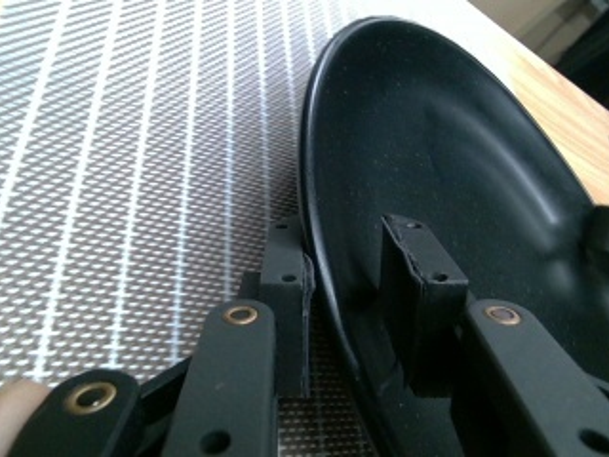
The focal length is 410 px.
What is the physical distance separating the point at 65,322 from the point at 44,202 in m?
0.028

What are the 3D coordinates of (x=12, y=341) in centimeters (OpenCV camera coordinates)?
(-5.6, 2.2, 7.8)

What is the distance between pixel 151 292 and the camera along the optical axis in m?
0.097

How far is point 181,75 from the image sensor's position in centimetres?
13.3

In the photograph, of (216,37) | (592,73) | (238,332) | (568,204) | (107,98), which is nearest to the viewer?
(238,332)

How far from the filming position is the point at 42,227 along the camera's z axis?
0.090 metres

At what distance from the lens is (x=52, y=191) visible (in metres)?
0.095

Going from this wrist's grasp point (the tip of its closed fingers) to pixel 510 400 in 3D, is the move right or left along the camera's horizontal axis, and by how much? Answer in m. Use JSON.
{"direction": "right", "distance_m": 0.017}

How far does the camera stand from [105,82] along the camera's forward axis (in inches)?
4.55

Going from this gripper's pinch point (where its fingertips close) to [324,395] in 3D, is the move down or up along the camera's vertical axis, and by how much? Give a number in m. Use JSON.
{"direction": "down", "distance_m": 0.031}

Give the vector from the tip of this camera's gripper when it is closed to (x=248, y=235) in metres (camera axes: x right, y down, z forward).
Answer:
(-0.027, -0.005, 0.006)

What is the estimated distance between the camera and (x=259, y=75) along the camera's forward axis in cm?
15.4

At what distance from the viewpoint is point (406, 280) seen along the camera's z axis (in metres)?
0.080

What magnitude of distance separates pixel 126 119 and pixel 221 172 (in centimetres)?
3.0

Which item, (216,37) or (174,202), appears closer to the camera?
(174,202)

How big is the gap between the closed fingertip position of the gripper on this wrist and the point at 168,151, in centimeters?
5.7

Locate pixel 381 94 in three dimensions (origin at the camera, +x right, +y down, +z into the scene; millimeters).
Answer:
(31, -55, 167)

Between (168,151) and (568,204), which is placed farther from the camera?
(568,204)

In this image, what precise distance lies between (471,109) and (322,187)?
144 millimetres

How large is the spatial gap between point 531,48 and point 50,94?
2.134 m

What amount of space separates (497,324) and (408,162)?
0.113 metres

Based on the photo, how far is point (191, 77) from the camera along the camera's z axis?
0.135 m

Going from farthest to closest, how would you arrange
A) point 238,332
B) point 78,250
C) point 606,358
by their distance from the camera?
point 606,358 → point 78,250 → point 238,332

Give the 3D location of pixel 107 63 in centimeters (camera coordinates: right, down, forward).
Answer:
(-5.7, -4.7, 11.8)

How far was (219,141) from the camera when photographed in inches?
5.09

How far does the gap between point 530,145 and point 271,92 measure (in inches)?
5.72
